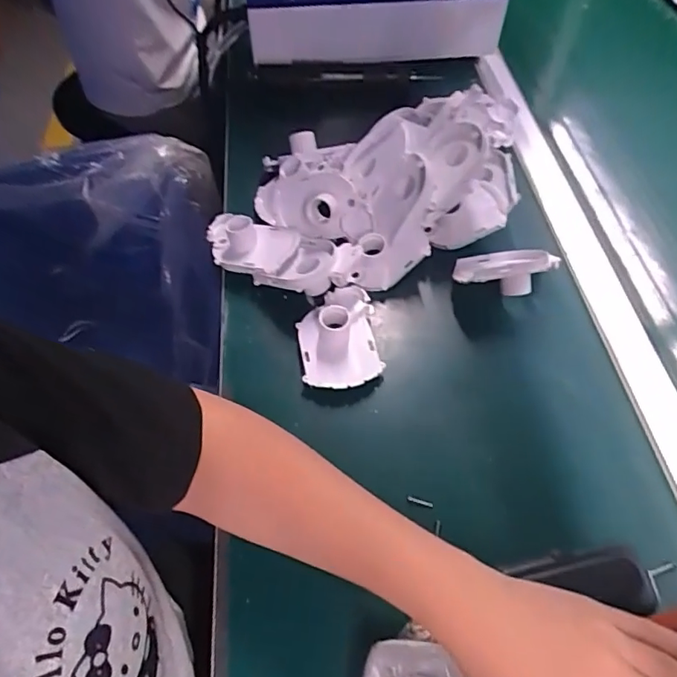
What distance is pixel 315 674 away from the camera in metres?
0.343

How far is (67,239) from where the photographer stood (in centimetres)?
87.5

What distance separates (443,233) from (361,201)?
0.327 feet

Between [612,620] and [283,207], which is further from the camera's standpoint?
[283,207]

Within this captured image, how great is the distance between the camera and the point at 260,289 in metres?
0.502

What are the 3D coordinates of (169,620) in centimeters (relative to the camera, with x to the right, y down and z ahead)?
(-10.9, 18.1, 33.7)

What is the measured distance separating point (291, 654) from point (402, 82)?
0.645 meters

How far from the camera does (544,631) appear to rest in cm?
26.8

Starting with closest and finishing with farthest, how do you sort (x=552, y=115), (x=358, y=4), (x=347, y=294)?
(x=347, y=294)
(x=358, y=4)
(x=552, y=115)

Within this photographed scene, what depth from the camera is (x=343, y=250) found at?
1.625ft

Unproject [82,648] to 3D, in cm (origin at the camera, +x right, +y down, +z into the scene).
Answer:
(-11.9, 14.4, 24.4)

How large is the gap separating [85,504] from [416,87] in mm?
639

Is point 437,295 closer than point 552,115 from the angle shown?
Yes

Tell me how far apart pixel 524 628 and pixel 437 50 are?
2.430 ft

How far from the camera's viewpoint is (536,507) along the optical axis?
0.440 m

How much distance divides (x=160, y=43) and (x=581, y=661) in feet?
3.186

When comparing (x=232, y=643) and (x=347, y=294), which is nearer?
(x=232, y=643)

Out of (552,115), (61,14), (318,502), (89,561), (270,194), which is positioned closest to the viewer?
(89,561)

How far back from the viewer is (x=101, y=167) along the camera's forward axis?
0.783 meters

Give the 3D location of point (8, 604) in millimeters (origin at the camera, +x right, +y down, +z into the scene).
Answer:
(-141, 114, 224)

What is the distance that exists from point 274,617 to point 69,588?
0.513ft

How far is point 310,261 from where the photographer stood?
0.497 m

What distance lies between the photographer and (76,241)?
0.874m
